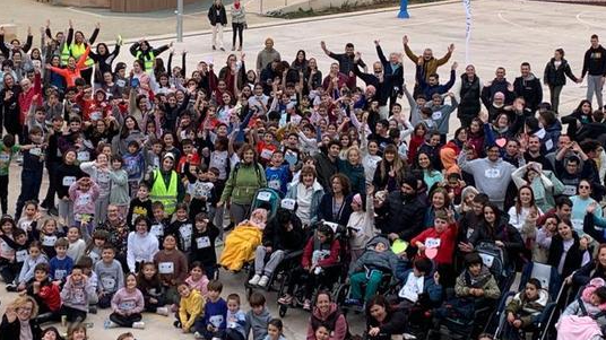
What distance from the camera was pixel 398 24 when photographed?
3854 cm

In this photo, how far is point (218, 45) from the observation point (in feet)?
106

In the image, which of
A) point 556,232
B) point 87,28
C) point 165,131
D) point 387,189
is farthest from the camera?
point 87,28

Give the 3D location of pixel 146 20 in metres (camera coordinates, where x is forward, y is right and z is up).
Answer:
(39.82, -5.11, 4.90)

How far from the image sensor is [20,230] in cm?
1445

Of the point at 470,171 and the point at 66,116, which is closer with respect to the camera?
the point at 470,171

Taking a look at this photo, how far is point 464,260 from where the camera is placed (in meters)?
12.5

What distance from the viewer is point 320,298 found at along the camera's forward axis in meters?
11.5

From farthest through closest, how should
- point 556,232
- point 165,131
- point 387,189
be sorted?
point 165,131 > point 387,189 > point 556,232

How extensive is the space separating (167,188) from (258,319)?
3174 mm

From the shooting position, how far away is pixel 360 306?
42.0 feet

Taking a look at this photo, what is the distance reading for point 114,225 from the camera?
15.0 meters

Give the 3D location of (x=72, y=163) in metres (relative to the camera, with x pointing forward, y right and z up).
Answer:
(15.90, -2.99, 0.09)

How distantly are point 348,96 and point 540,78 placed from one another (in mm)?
10198

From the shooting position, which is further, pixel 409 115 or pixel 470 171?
pixel 409 115

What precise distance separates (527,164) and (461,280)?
3289mm

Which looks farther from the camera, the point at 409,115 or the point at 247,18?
the point at 247,18

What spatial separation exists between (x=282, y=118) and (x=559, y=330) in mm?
7957

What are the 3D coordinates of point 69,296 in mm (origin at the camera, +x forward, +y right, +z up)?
(13175, -2517, -1373)

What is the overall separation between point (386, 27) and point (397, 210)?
969 inches

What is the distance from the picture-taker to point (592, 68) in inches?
888

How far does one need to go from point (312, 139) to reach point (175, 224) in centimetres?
305

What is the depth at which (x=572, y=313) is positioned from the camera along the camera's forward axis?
1123 cm
